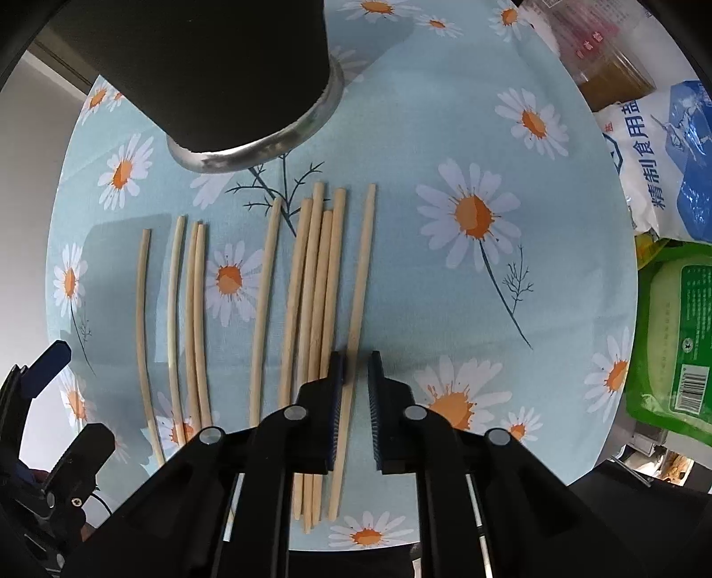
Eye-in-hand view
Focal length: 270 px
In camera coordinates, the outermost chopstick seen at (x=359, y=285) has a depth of 13 centimeters.
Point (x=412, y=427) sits 7 centimeters from the camera.
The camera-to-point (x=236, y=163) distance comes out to 13 centimeters.
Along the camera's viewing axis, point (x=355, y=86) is 13 centimeters out.
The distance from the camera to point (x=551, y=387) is 13 centimeters.
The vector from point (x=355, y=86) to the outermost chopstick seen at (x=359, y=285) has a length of 12 centimeters.
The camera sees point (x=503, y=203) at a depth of 13 centimeters.
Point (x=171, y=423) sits 13 centimeters from the camera.
